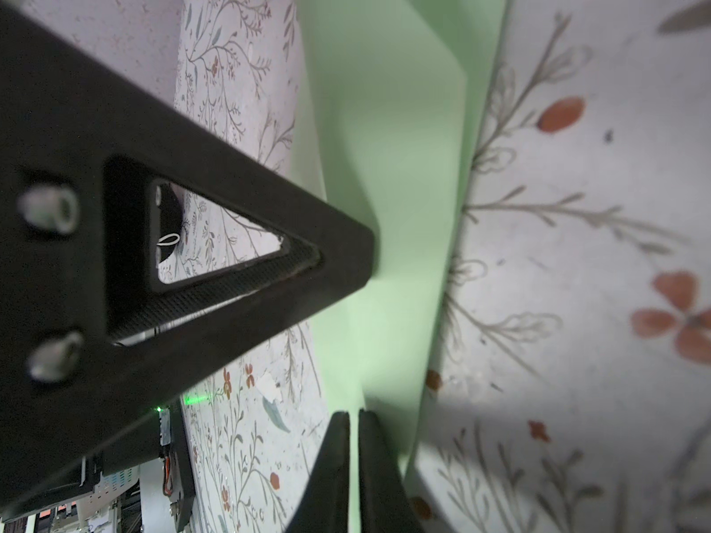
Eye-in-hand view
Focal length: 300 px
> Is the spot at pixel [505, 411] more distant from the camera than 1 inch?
yes
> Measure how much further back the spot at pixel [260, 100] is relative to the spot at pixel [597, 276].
about 4.6 inches
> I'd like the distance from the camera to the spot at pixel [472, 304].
about 2.8 inches
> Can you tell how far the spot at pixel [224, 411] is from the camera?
about 8.6 inches
